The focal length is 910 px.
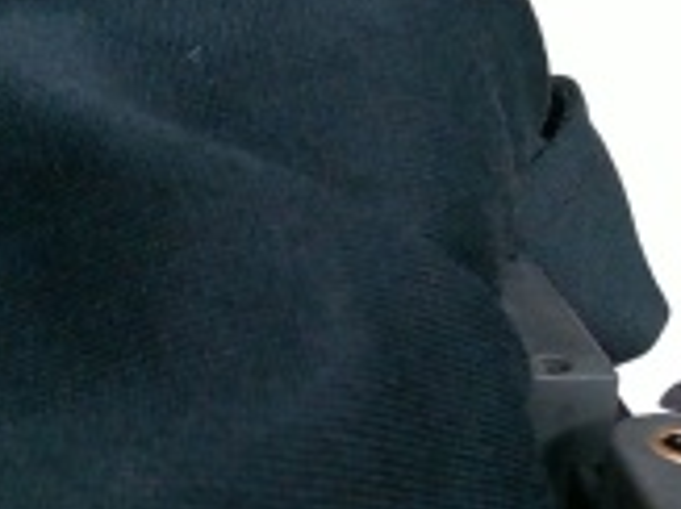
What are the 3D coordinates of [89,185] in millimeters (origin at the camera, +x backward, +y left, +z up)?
(-76, 21, 6)

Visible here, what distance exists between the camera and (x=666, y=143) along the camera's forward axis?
1.531ft

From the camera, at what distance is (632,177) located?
0.452 m

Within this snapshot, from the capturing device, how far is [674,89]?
0.487 m

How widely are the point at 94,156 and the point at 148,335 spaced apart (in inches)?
0.66

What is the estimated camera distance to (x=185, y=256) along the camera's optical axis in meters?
0.073

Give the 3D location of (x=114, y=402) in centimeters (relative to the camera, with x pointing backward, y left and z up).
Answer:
(-6.9, 1.8, -1.2)

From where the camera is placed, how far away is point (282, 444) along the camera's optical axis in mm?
65

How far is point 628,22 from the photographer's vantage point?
0.509m

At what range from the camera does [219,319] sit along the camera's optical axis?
0.071m

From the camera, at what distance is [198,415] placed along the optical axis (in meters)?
0.067

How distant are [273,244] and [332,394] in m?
0.014

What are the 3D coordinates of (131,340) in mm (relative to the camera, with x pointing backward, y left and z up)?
(-71, 17, -7)

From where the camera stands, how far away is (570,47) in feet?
1.614
